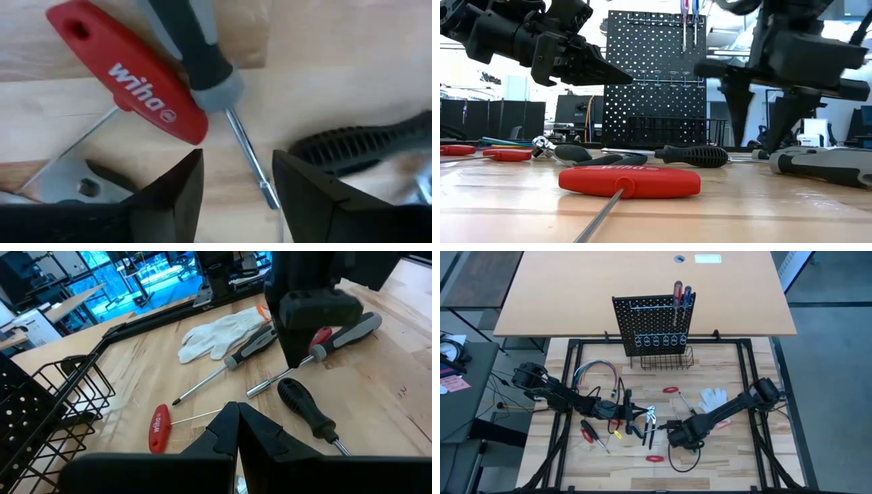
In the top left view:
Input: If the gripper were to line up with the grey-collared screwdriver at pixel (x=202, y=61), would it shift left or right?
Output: Left
